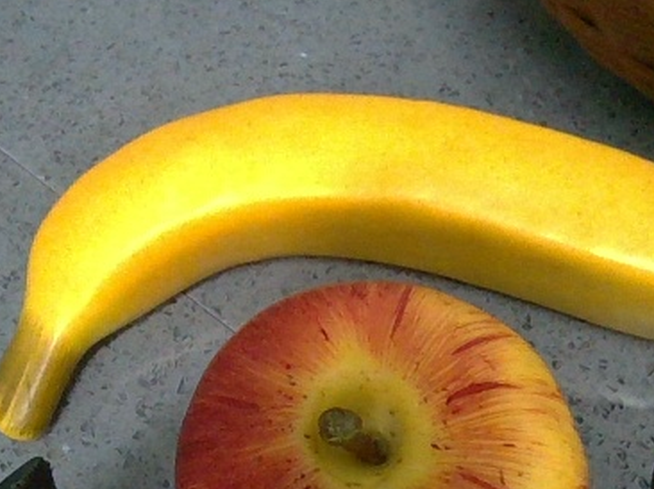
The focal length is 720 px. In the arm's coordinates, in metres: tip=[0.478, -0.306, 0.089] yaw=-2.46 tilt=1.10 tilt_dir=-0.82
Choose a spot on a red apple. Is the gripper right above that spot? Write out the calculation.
Red apple: at (385, 477)
Spot straight below the gripper: (338, 477)
Error right in the picture ≈ 0.006 m
Error up in the picture ≈ 0.000 m
Picture right, in the arm's axes = (cos(yaw), sin(yaw)) = (cos(-2.46), sin(-2.46)) = (-0.777, -0.630)
Picture up, in the arm's axes = (-sin(yaw), cos(yaw)) = (0.630, -0.777)
Move = error right × picture right + error up × picture up = 0.006 × (-0.777, -0.630) + 0.000 × (0.630, -0.777) = (-0.005, -0.004) m
New position = tip + move = (0.478, -0.306) + (-0.005, -0.004) = (0.473, -0.310) m
Distance to move = √((-0.005)² + (-0.004)²) = 0.006 m
Lined up (within 0.02 m)? 0.006 < 0.02, so yes
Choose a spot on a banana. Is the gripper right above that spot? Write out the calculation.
Banana: at (417, 207)
Spot straight below the gripper: (338, 477)
Error right in the picture ≈ 0.020 m
Error up in the picture ≈ 0.074 m
Picture right, in the arm's axes = (cos(yaw), sin(yaw)) = (cos(-2.46), sin(-2.46)) = (-0.777, -0.630)
Picture up, in the arm's axes = (-sin(yaw), cos(yaw)) = (0.630, -0.777)
Move = error right × picture right + error up × picture up = 0.020 × (-0.777, -0.630) + 0.074 × (0.630, -0.777) = (0.031, -0.070) m
New position = tip + move = (0.478, -0.306) + (0.031, -0.070) = (0.509, -0.376) m
Distance to move = √(0.031² + (-0.070)²) = 0.077 m
Lined up (within 0.02 m)? 0.077 ≥ 0.02, so no
